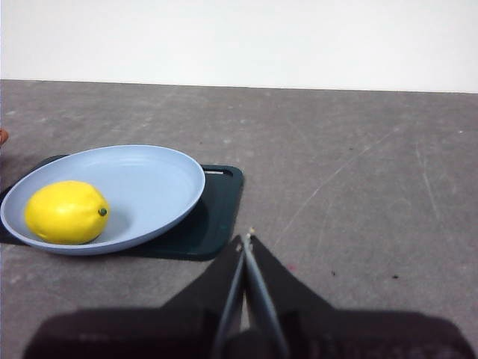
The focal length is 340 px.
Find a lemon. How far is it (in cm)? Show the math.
Location: (67, 212)
Opposite edges: (24, 212), (108, 212)
Size in the image = 108 - 24 = 84 px
Actual size ≈ 7.0 cm
Depth = focal length × actual size / size in the image = 340 × 7.0 / 84 = 28.3 cm
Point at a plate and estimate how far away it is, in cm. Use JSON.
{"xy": [151, 185], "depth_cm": 39.9}
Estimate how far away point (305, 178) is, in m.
0.43
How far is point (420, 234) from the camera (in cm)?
34.2
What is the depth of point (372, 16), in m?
0.66
